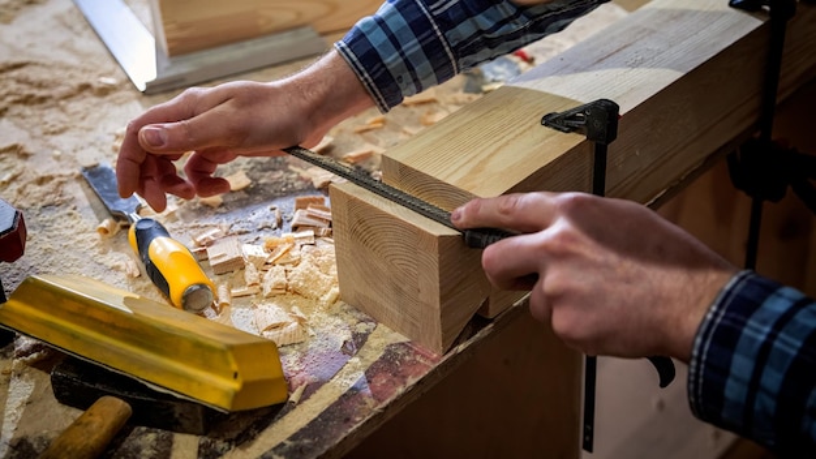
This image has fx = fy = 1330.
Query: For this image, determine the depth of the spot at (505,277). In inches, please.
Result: 39.7 in from the camera.
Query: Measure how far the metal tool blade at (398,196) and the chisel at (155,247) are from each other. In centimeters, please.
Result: It comes to 23.2 cm.
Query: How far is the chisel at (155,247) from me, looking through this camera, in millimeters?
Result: 1175 mm from the camera.
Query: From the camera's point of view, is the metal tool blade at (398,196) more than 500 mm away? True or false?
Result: true
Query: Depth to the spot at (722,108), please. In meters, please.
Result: I'd say 1.322 m.
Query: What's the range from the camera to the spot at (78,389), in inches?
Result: Approximately 41.6 in.
